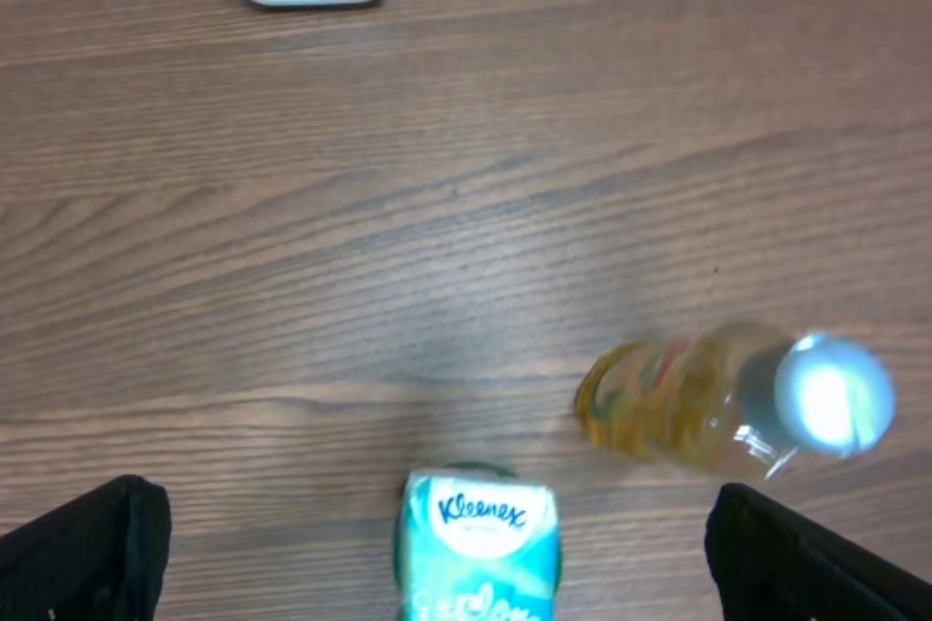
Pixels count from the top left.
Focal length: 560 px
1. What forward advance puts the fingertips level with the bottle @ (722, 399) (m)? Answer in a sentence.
Projected onto the approach axis, the distance from the fingertips to the bottle @ (722, 399) comes to 0.070 m.
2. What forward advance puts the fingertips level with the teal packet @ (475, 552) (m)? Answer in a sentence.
Projected onto the approach axis, the distance from the fingertips to the teal packet @ (475, 552) comes to 0.061 m.
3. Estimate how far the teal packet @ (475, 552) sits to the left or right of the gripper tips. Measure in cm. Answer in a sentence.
Seen from the wrist camera, the teal packet @ (475, 552) is offset from the fingertips by 1.6 cm right.
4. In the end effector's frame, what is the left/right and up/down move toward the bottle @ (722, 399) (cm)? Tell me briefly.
You'd move 8.9 cm right and 2.6 cm down.
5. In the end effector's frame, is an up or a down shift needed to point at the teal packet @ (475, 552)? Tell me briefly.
The gripper should go down.
